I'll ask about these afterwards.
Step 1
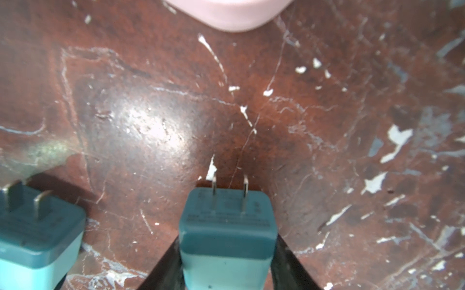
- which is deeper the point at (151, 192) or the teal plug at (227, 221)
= point at (151, 192)
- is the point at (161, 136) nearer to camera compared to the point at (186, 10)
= no
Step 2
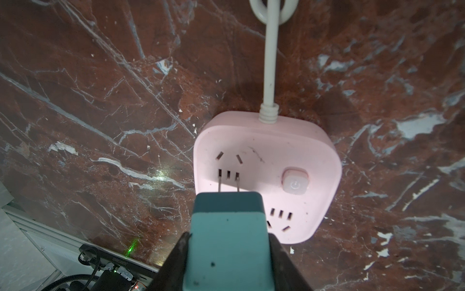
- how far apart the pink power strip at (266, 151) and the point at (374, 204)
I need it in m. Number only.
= 0.110
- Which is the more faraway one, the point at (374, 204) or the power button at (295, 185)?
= point at (374, 204)
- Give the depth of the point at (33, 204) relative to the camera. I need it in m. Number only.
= 0.324
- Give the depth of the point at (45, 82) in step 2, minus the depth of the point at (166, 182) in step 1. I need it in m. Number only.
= 0.075
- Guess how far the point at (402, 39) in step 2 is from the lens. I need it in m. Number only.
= 0.086
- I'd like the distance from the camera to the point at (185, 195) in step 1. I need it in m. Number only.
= 0.091
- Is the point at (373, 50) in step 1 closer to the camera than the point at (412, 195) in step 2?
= yes
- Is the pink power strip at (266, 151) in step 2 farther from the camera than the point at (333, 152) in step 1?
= yes
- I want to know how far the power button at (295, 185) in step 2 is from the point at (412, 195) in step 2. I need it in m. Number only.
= 0.099
